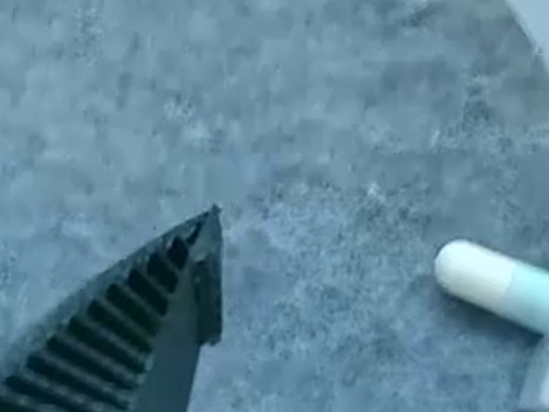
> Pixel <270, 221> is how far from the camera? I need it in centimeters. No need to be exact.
Around 19 cm
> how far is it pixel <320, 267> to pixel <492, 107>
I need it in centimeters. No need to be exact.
Around 6 cm
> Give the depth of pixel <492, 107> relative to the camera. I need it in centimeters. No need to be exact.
Around 20 cm
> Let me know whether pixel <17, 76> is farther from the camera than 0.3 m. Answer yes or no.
No
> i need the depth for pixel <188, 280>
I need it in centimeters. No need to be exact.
Around 11 cm
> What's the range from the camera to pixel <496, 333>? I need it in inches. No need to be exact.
Around 7 in
